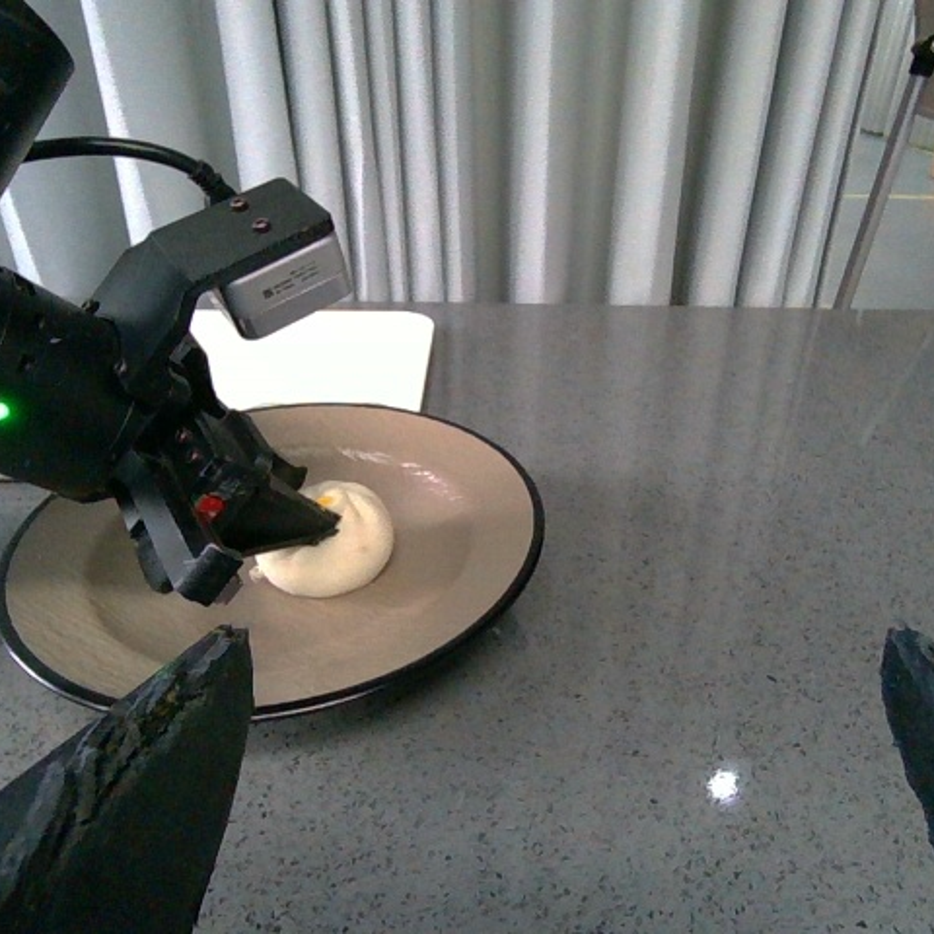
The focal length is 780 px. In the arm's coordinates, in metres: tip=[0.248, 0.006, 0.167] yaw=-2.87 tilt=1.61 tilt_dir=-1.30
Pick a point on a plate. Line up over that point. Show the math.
Plate: pixel (86, 627)
Going straight down, the gripper lands: below the picture
Error right in the picture ~ -0.159 m
Error up in the picture ~ 0.147 m
Picture right, in the arm's axes = (cos(yaw), sin(yaw)) = (cos(-2.87), sin(-2.87)) = (-0.963, -0.268)
Picture up, in the arm's axes = (-sin(yaw), cos(yaw)) = (0.268, -0.963)
Move = error right * picture right + error up * picture up = -0.159 * (-0.963, -0.268) + 0.147 * (0.268, -0.963) = (0.193, -0.099) m
New position = tip + move = (0.248, 0.006) + (0.193, -0.099) = (0.441, -0.093) m
Distance to move = sqrt(0.193**2 + (-0.099)**2) = 0.217 m
Lined up before moving (within 0.02 m)? 0.217 >= 0.02, so no
